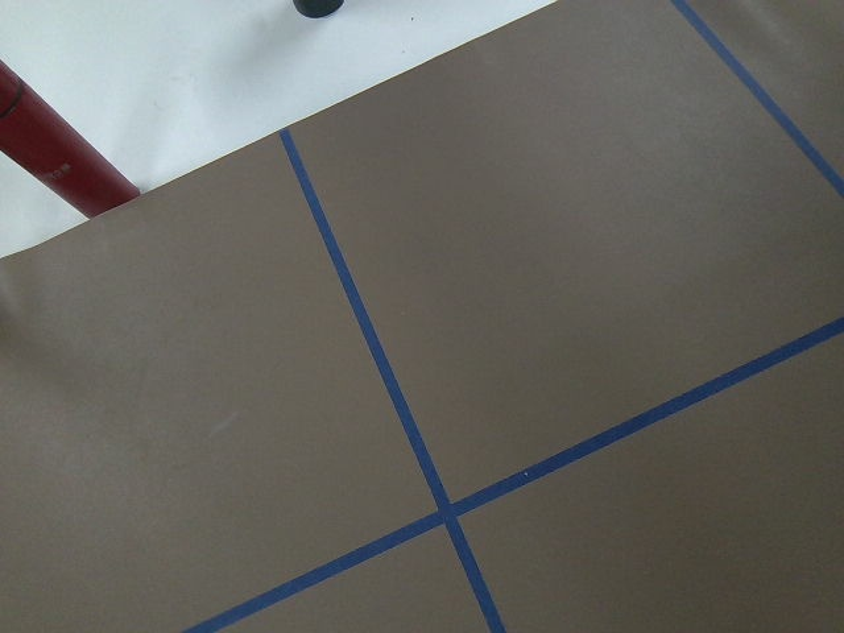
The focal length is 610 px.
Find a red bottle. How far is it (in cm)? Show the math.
Pixel: (54, 145)
Endpoints: (28, 171), (70, 126)
Apparent span = sqrt((70 - 28)^2 + (171 - 126)^2) = 62 px
Physical span: about 5.5 cm
Depth = focal length * physical span / apparent span = 610 * 5.5 / 62 = 54.1 cm
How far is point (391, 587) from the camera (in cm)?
44.4
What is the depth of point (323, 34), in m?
0.714
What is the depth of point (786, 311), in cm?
47.0
